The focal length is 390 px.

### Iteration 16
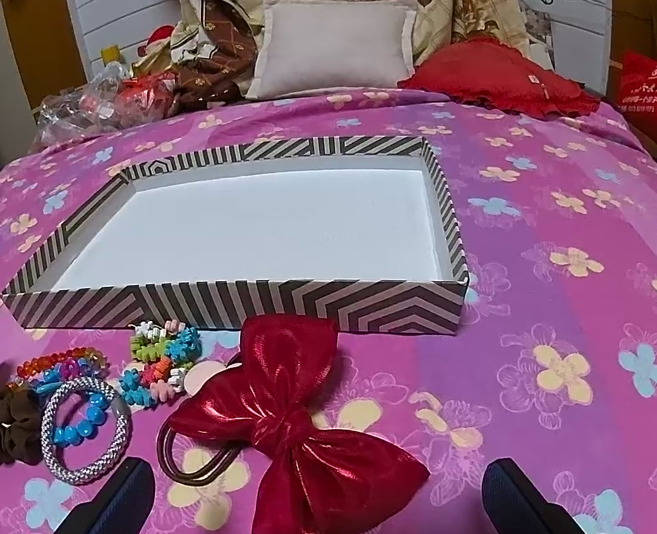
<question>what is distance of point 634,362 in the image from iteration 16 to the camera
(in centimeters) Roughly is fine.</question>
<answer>roughly 17 centimetres</answer>

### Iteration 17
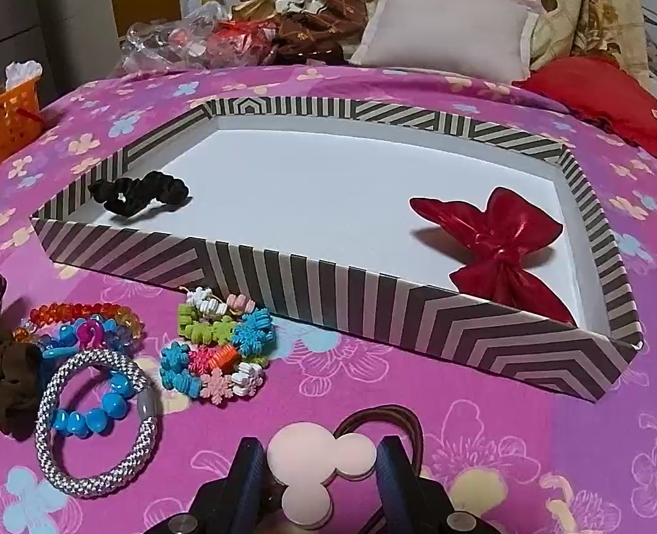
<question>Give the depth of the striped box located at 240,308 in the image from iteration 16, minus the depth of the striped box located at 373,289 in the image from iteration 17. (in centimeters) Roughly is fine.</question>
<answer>7 centimetres</answer>
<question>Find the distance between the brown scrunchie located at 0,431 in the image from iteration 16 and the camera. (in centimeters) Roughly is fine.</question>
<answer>roughly 15 centimetres</answer>

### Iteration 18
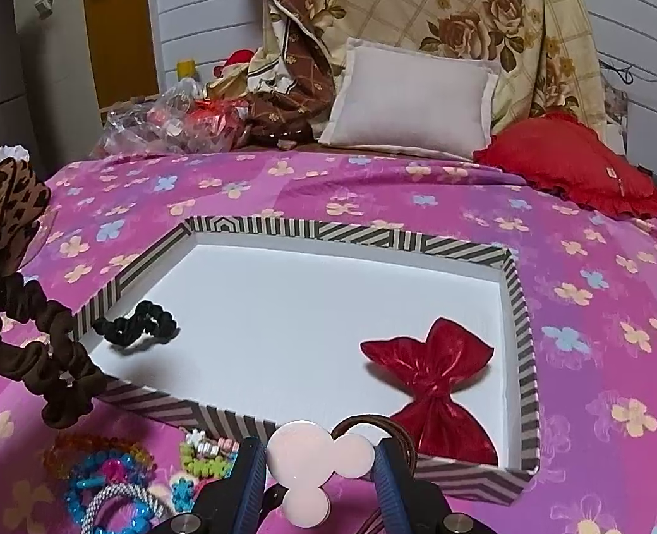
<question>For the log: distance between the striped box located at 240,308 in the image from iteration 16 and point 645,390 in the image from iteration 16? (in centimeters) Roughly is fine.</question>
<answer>roughly 24 centimetres</answer>
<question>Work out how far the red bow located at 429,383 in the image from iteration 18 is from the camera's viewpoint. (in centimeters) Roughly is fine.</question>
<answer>roughly 22 centimetres</answer>
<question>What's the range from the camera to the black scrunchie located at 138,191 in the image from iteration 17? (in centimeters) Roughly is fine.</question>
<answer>roughly 23 centimetres</answer>
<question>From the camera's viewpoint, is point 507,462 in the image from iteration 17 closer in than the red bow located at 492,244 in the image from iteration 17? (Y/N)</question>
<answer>Y</answer>
